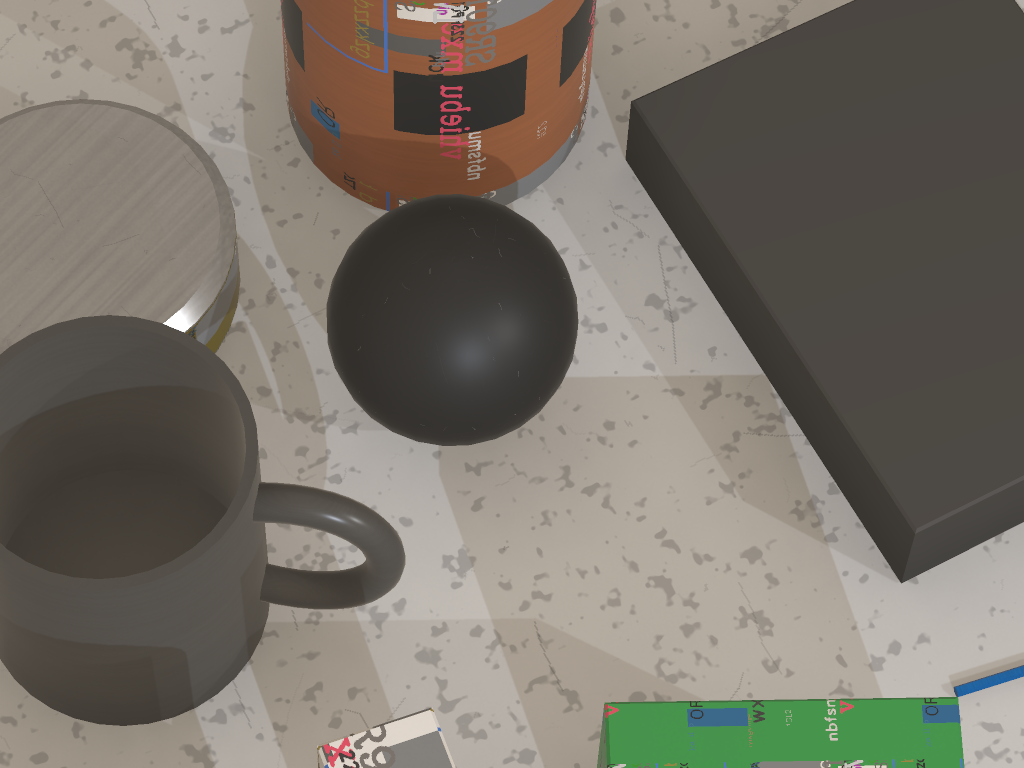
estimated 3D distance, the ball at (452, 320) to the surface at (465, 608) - 82 millimetres
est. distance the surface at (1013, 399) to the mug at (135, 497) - 234 millimetres
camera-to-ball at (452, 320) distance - 922 millimetres
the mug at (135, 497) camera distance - 962 millimetres
